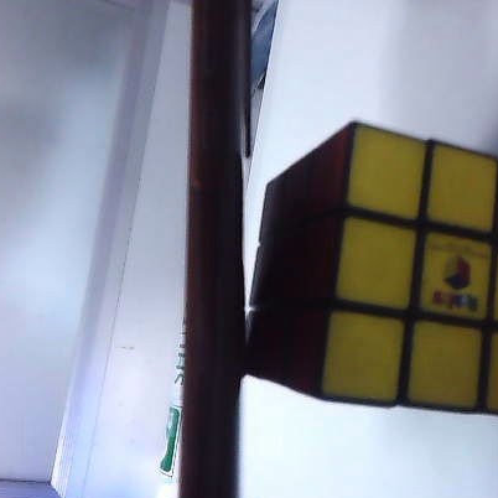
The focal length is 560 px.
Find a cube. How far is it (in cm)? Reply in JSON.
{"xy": [408, 260], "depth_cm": 11.8}
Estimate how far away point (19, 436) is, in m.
0.61
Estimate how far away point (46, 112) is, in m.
0.61
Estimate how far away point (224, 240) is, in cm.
8.4
